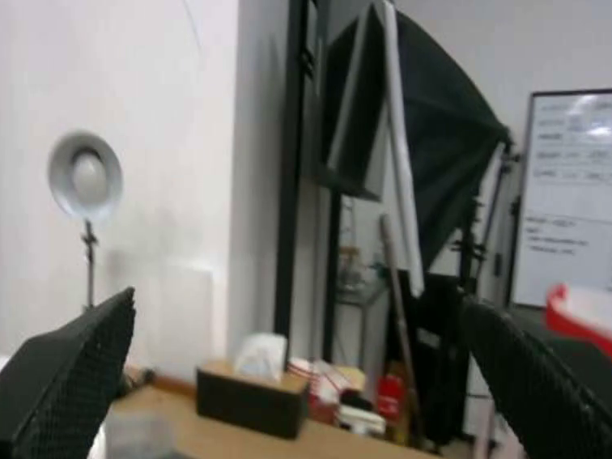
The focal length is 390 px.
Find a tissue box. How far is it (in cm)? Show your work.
Pixel: (270, 407)
Edges: (196, 389), (306, 409)
Apparent size = √((306 - 196)² + (409 - 389)²) = 112 px
True size ≈ 23.8 cm
Distance = focal length × true size / apparent size = 390 × 23.8 / 112 = 82.9 cm
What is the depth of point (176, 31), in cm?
92.2
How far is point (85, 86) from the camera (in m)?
1.056
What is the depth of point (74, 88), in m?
1.073
